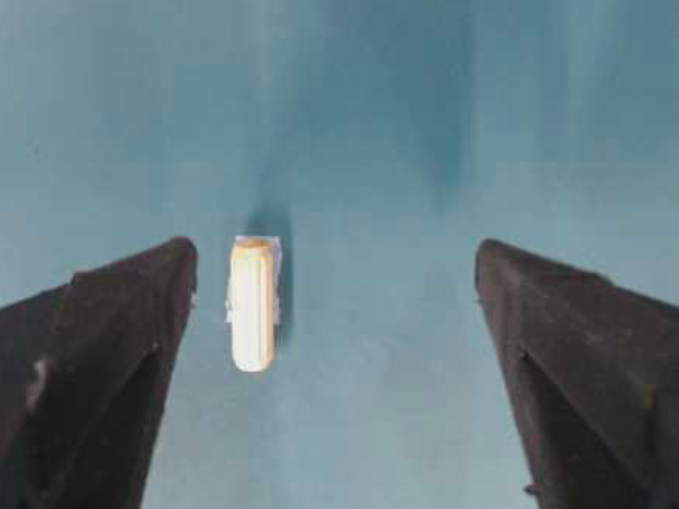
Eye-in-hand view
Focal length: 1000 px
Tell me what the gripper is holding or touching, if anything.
The gripper doesn't appear to be holding anything between its fingers.
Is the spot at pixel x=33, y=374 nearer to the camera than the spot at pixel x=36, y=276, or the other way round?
the spot at pixel x=33, y=374
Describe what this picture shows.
A small pale rod-shaped object lies on a bluish surface, with two dark gripper fingers reaching in from the left and right edges.
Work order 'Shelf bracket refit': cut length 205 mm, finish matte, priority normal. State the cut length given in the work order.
The cut length is 205 mm.
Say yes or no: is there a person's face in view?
No, there is no person's face in view.
